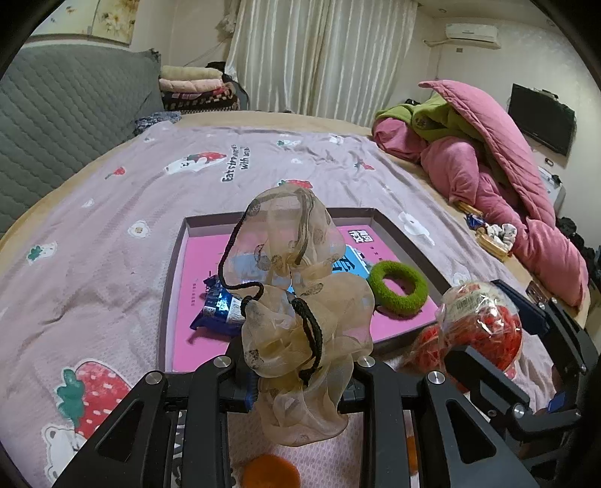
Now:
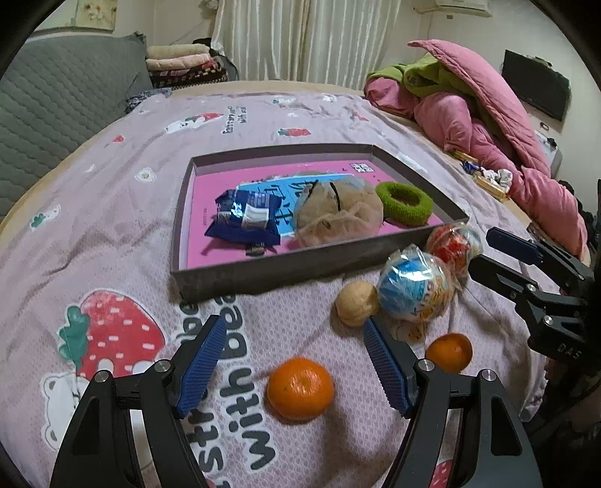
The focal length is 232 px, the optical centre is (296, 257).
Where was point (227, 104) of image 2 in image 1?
[232, 142]
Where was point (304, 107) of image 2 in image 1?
[309, 151]
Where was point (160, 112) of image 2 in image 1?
[165, 143]
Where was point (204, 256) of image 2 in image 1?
[191, 345]
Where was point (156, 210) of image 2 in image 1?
[147, 276]
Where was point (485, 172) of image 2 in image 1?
[489, 228]
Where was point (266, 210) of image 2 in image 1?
hidden
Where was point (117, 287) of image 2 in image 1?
[109, 361]
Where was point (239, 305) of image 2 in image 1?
hidden
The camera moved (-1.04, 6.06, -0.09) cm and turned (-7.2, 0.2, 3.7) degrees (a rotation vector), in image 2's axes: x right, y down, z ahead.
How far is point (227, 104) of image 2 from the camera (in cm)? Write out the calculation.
Same point in image 1: (232, 142)
Lens distortion: too large to triangulate
Depth by eye ≈ 60.1 cm
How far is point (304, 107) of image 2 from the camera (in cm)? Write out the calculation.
Same point in image 1: (309, 151)
Lens distortion: too large to triangulate
Depth by eye ≈ 60.7 cm
